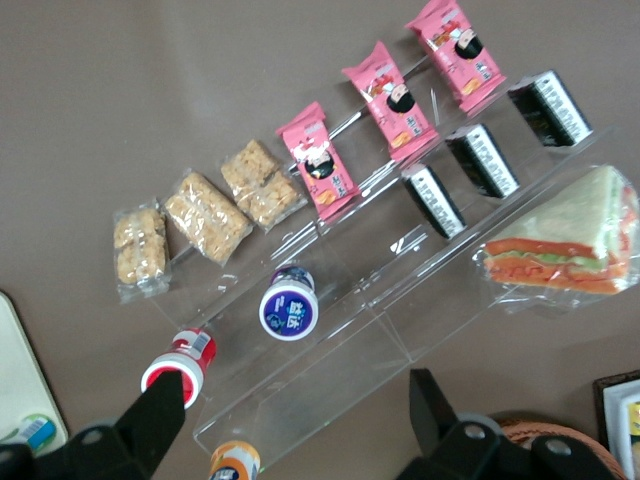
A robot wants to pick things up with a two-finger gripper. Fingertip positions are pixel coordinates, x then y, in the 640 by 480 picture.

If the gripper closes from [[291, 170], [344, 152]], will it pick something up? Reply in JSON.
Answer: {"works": true}

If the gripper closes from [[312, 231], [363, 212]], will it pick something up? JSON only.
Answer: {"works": false, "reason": "slips"}

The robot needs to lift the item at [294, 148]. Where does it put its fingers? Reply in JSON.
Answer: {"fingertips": [[294, 178], [345, 153]]}

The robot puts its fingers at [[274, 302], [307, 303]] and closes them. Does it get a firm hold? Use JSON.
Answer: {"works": false, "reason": "too_narrow"}

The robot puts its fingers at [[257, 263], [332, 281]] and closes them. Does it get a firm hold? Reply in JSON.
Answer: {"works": false, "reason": "slips"}

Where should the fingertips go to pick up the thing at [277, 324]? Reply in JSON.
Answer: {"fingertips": [[253, 296], [328, 310]]}

